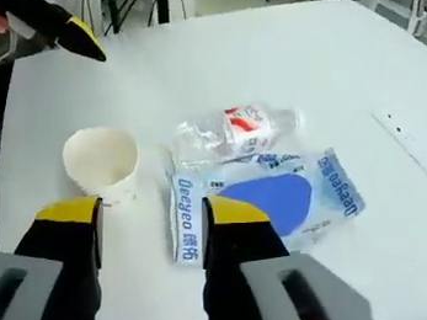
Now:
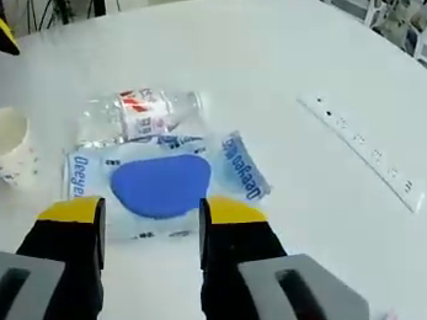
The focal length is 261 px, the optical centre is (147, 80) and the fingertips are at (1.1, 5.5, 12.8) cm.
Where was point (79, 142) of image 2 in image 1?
[180, 162]
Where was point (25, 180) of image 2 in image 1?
[124, 207]
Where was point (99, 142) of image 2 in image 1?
[202, 162]
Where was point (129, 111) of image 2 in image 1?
[237, 131]
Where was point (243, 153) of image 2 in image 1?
[339, 170]
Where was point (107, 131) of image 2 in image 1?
[211, 151]
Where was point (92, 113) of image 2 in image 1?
[194, 132]
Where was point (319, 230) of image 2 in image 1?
[396, 241]
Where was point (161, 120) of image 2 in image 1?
[266, 139]
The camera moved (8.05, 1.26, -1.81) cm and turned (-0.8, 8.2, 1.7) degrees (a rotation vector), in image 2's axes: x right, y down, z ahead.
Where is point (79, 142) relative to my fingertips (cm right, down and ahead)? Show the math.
Match in image 1: (180, 162)
Lens distortion: small
Corrected for the turn = (180, 162) rotated by (0.8, -8.2, -1.7) degrees = (145, 157)
Parallax in x = 145 − 79 = 66 px
Pixels from centre = 145 − 147 = -2 px
Depth = (focal length × move right − pixels from centre × move ahead) / parallax = (261 × 8.05 − (-2) × (-1.81)) / 66 = (2101.05 − 3.62) / 66 = 2097.43 / 66 = 31.8 cm
Right of the camera ≈ -8.6 cm
Down from the camera ≈ 7.8 cm
Offset = (right, down, depth) − fingertips = (-8.6, 7.8, 31.8) − (1.1, 5.5, 12.8) = (-9.7, 2.3, 19.0) cm
Would the fingertips close on that exact spot? no
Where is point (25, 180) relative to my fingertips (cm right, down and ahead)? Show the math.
Match in image 1: (124, 207)
Lens distortion: too large to triangulate
Estimated depth ≈ 25.2 cm
Right of the camera ≈ -13.6 cm
Down from the camera ≈ 11.1 cm
Offset = (right, down, depth) − fingertips = (-13.6, 11.1, 25.2) − (1.1, 5.5, 12.8) = (-14.7, 5.6, 12.4) cm
Would the fingertips close on that exact spot? no
